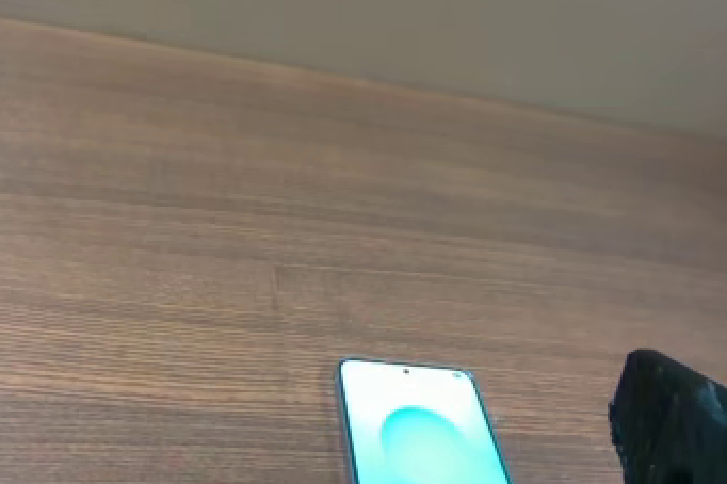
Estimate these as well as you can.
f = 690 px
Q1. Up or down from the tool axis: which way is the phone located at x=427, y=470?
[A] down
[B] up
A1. [A] down

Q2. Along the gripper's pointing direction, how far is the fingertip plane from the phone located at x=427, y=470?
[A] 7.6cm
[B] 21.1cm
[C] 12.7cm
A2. [C] 12.7cm

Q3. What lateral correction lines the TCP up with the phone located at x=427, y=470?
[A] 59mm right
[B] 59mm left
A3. [A] 59mm right

